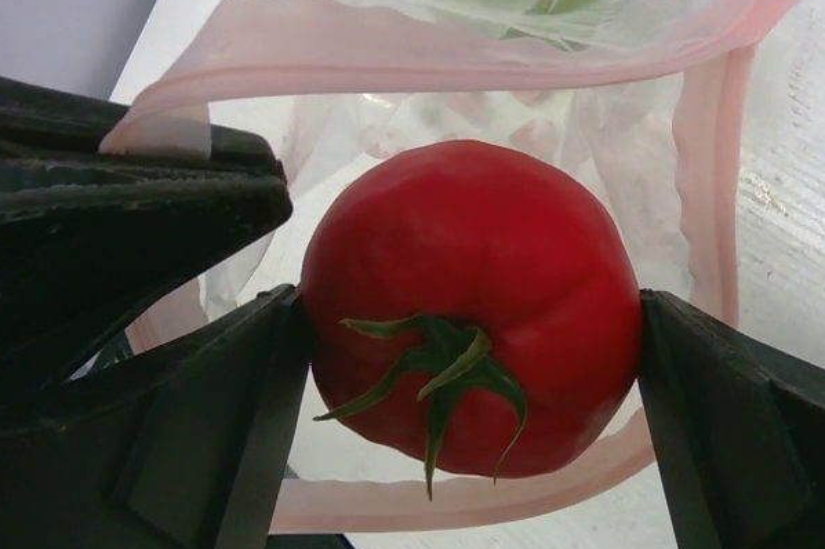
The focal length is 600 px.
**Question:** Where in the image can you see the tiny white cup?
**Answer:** I can't tell, because I don't see any tiny white cup.

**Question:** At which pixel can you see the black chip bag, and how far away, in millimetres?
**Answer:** I can't answer that: there isn't a black chip bag in the photo.

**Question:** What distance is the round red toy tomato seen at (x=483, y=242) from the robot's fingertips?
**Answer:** about 41 mm

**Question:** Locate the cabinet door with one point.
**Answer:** No cabinet door in view, so I can't say.

